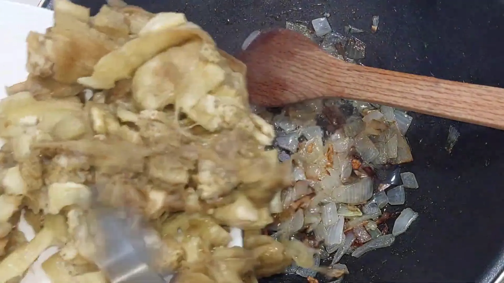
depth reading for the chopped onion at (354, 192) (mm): 303
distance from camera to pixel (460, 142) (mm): 296
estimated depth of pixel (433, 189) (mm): 300
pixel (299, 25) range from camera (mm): 329
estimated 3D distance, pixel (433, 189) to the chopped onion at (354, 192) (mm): 39
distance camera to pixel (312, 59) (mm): 285
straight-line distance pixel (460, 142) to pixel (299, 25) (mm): 106
